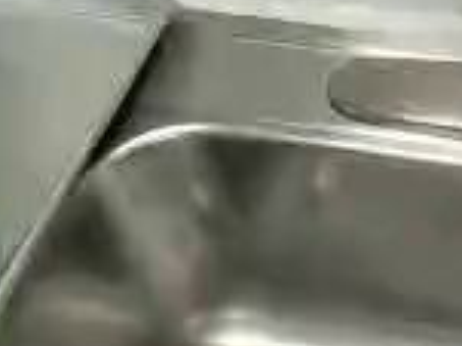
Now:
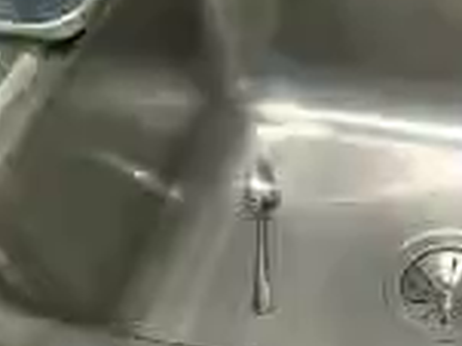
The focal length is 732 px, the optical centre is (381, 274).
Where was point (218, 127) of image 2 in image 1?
out of view
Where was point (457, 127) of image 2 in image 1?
out of view
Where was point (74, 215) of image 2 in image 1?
out of view
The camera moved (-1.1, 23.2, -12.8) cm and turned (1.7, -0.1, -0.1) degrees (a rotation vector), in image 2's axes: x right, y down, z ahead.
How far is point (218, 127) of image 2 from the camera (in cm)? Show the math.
Match in image 1: out of view, so can't triangulate
Depth by eye ~ 68.7 cm
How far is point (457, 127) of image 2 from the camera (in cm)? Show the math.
Match in image 1: out of view, so can't triangulate
Depth by eye ~ 70.6 cm
